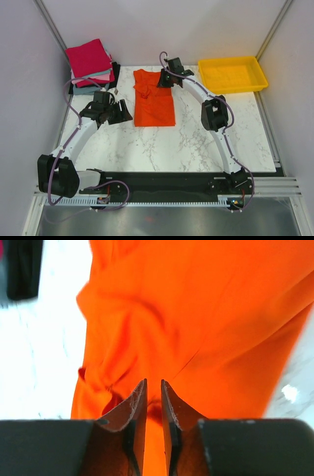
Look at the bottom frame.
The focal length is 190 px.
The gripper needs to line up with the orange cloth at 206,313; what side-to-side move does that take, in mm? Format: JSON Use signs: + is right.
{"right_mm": 46}
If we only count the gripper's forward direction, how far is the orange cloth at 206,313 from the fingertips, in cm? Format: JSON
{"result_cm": 5.7}
